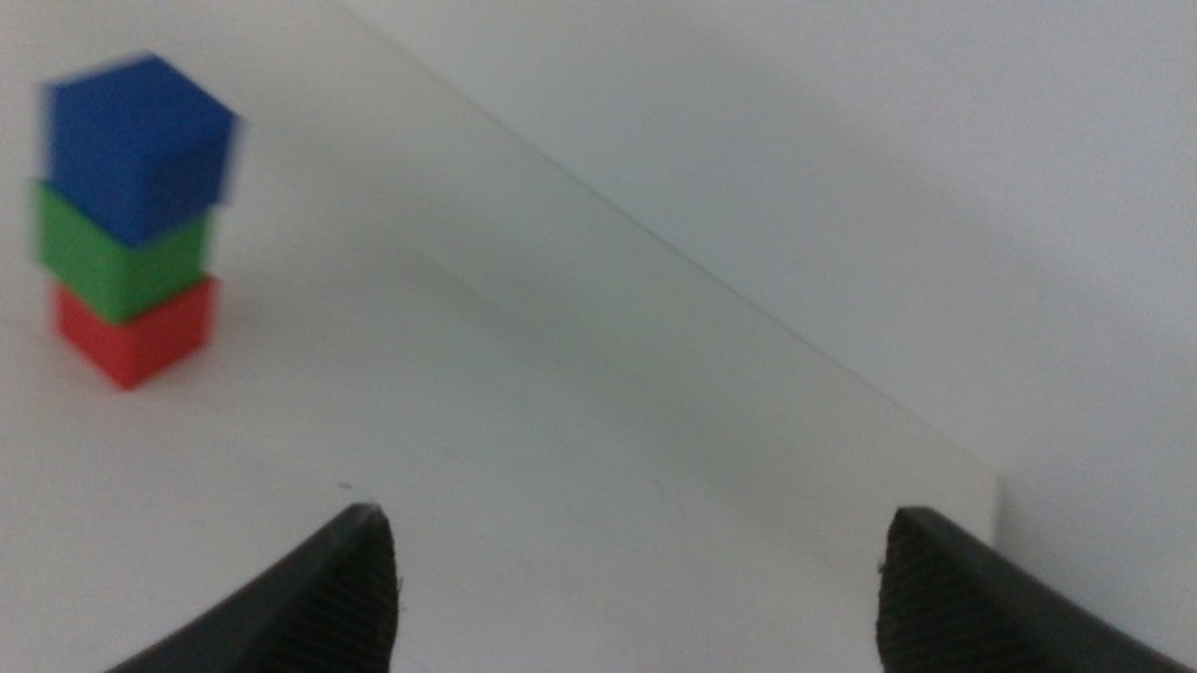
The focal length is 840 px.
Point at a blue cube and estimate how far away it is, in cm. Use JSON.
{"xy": [139, 124], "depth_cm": 33.0}
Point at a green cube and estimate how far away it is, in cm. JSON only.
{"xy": [122, 279], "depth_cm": 36.7}
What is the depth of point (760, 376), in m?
0.628
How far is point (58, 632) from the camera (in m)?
0.337
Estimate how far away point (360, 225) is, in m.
0.556
